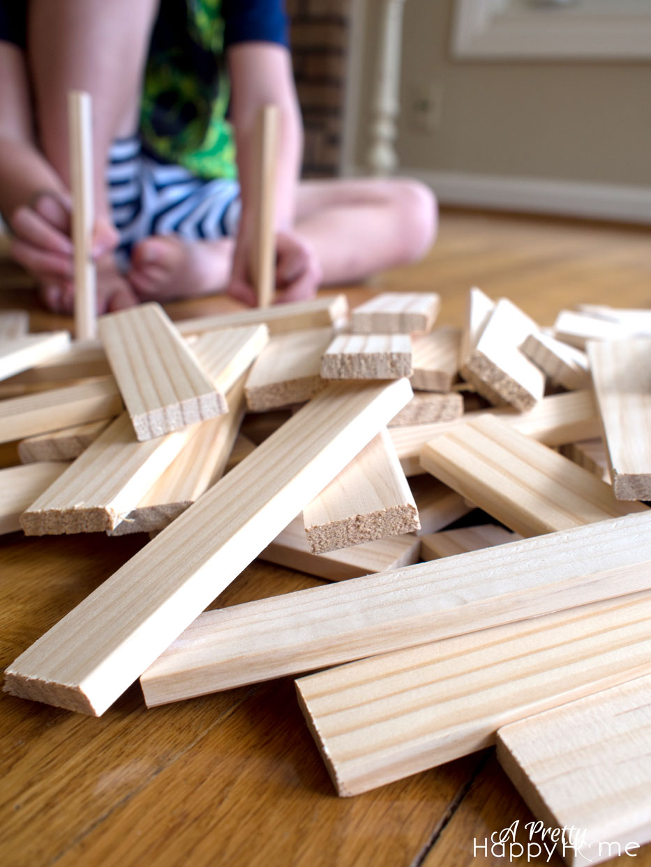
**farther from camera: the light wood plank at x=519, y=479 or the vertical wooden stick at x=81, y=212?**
The vertical wooden stick.

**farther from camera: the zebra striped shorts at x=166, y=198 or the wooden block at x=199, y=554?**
The zebra striped shorts.

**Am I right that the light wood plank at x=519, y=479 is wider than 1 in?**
Yes.

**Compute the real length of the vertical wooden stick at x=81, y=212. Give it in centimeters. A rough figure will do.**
17 cm.

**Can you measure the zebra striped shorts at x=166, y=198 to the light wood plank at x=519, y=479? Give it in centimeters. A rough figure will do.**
65 cm.

